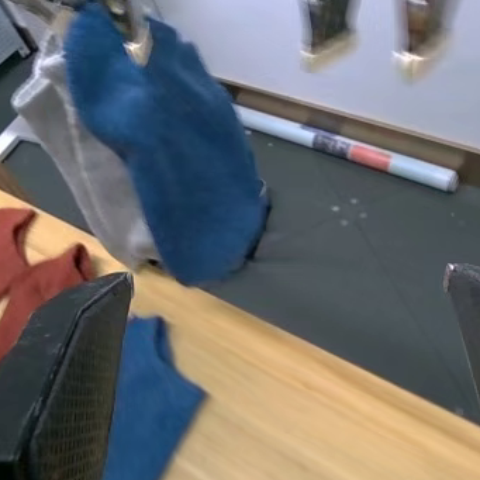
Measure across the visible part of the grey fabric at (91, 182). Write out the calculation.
Physical span ≈ 15.1 cm
Endpoints: (33, 67), (134, 266)
Span in pixels = √((134 - 33)² + (266 - 67)²) = 223 px
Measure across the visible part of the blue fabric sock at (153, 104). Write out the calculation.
Physical span ≈ 16.8 cm
Endpoints: (95, 3), (243, 261)
Span in pixels = √((243 - 95)² + (261 - 3)²) = 297 px
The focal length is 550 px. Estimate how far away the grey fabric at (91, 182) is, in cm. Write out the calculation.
Distance = focal length × physical span / span in pixels = 550 × 15.1 / 223 = 37.2 cm
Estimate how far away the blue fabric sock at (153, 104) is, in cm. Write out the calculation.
Distance = focal length × physical span / span in pixels = 550 × 16.8 / 297 = 31.1 cm
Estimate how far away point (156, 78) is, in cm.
27.8
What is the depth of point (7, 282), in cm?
42.3
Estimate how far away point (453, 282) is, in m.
0.104
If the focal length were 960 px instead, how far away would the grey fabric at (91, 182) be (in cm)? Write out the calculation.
Distance = focal length × physical span / span in pixels = 960 × 15.1 / 223 = 65.0 cm
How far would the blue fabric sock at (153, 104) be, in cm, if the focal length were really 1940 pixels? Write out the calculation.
Distance = focal length × physical span / span in pixels = 1940 × 16.8 / 297 = 109.7 cm
